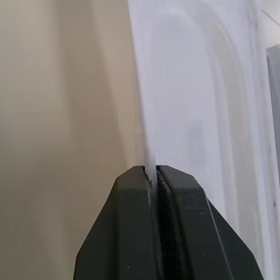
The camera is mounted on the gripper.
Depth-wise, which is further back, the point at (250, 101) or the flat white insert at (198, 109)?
The point at (250, 101) is the more distant one.
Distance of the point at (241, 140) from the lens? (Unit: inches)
The depth is 6.7 in.
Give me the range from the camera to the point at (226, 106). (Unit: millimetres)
The point at (226, 106) sits about 167 mm away.
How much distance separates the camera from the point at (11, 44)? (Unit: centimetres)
12.2 cm, roughly.
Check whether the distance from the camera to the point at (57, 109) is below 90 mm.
Nope.
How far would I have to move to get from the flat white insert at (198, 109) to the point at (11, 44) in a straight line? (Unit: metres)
0.080 m
